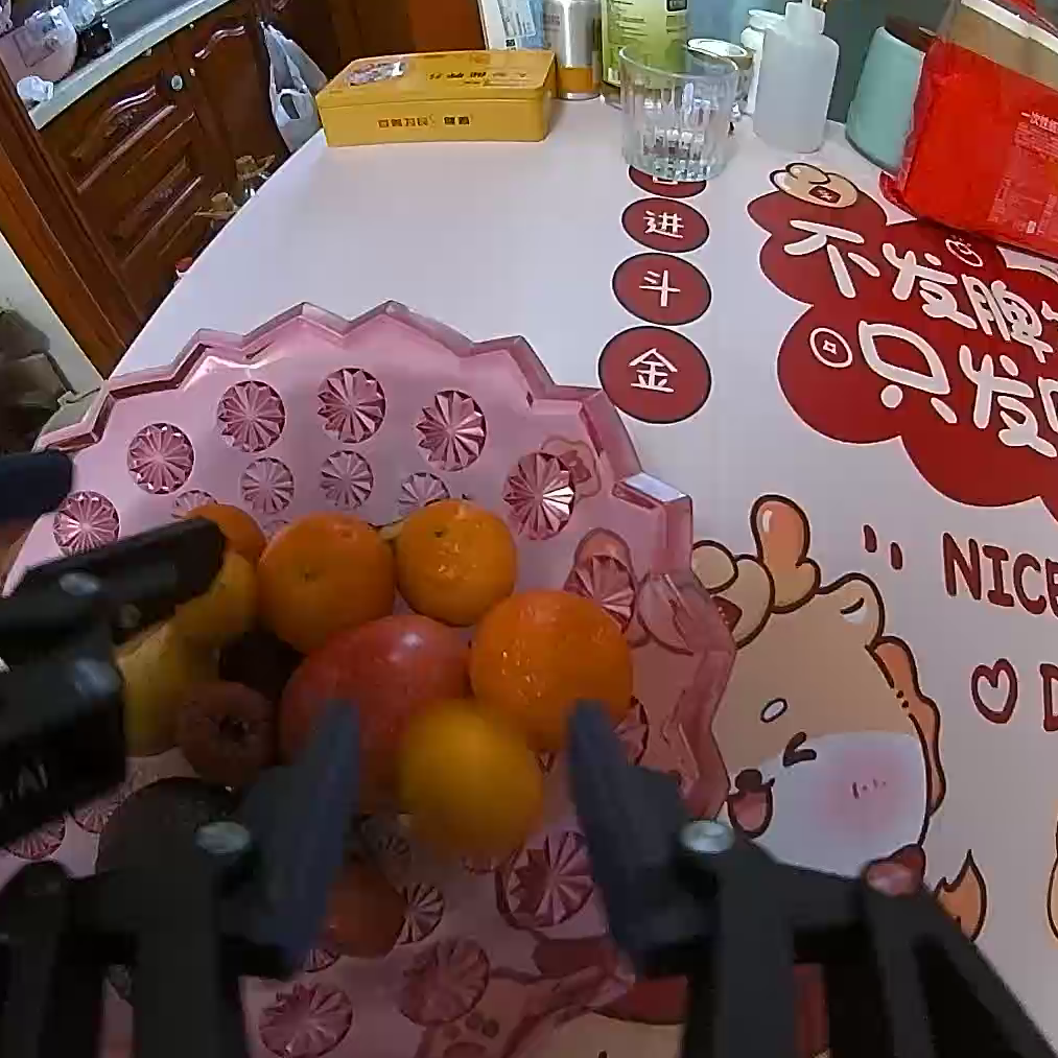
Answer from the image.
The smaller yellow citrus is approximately 0.035 metres in width.
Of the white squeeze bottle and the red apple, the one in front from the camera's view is the red apple.
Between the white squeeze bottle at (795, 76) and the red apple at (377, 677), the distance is 0.516 metres.
